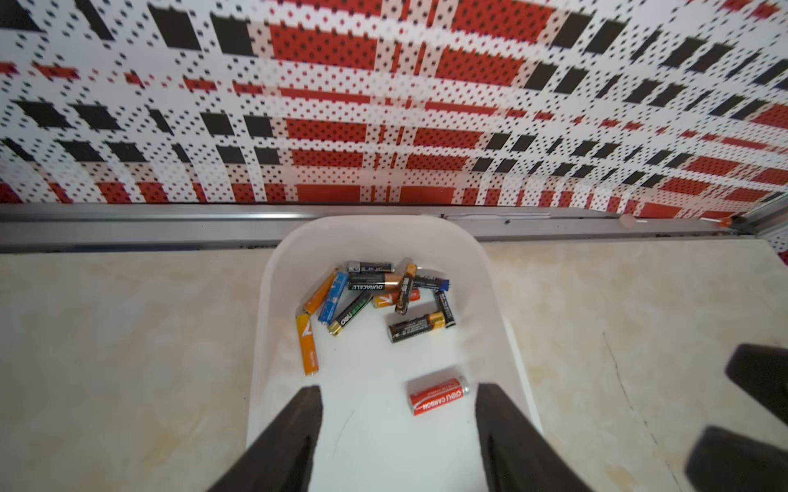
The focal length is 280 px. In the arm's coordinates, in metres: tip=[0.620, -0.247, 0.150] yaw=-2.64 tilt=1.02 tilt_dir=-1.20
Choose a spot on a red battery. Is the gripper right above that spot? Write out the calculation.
Red battery: pixel (447, 392)
Going straight down, the gripper lands at: (358, 410)
Offset right in the image ≈ 0.068 m
Offset up in the image ≈ 0.010 m
Image right, in the arm's axes = (cos(yaw), sin(yaw)) = (cos(-2.64), sin(-2.64)) = (-0.877, -0.481)
Image up, in the arm's axes = (-sin(yaw), cos(yaw)) = (0.481, -0.877)
Move = offset right × image right + offset up × image up = 0.068 × (-0.877, -0.481) + 0.010 × (0.481, -0.877) = (-0.055, -0.041) m
New position = tip + move = (0.620, -0.247) + (-0.055, -0.041) = (0.565, -0.288) m
Length of the move = √((-0.055)² + (-0.041)²) = 0.069 m
Lined up (within 0.02 m)? 0.069 ≥ 0.02, so no
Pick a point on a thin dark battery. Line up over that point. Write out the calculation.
Thin dark battery: pixel (441, 299)
Going straight down, the gripper lands at: (358, 410)
Offset right in the image ≈ 0.071 m
Offset up in the image ≈ 0.083 m
Image right, in the arm's axes = (cos(yaw), sin(yaw)) = (cos(-2.64), sin(-2.64)) = (-0.877, -0.481)
Image up, in the arm's axes = (-sin(yaw), cos(yaw)) = (0.481, -0.877)
Move = offset right × image right + offset up × image up = 0.071 × (-0.877, -0.481) + 0.083 × (0.481, -0.877) = (-0.022, -0.107) m
New position = tip + move = (0.620, -0.247) + (-0.022, -0.107) = (0.598, -0.354) m
Length of the move = √((-0.022)² + (-0.107)²) = 0.109 m
Already lined up (within 0.02 m)? 0.109 ≥ 0.02, so no
